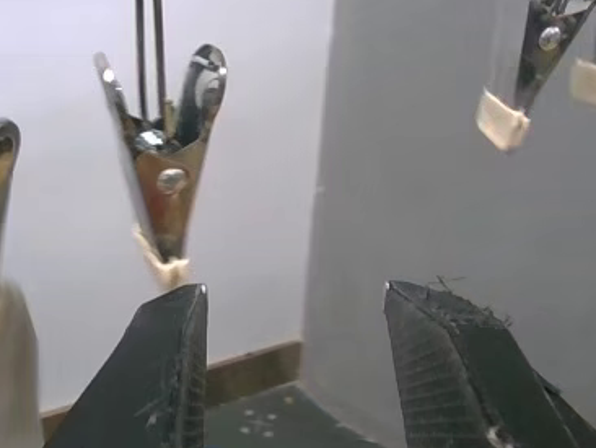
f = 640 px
- Of the spot at pixel <98, 412> and the spot at pixel <422, 320>, which sits deeper in the scene?
- The spot at pixel <422, 320>
- How far is the spot at pixel <147, 357> from me, looking through this camera?
- 7.6 cm
- Give me the depth of the spot at pixel <429, 409>.
- 8.4 cm
- What's the straight distance from the spot at pixel <458, 375> over to the spot at pixel <98, 412>?
- 4.0 cm
- What is the true 3D distance from the spot at pixel <422, 320> to the spot at pixel <147, 357>?
- 3.7 cm
- How far is it from the spot at pixel <429, 409> over to the spot at pixel <131, 430>?
- 3.9 cm
- The spot at pixel <458, 375> is how far from the camera?
- 7.4 cm
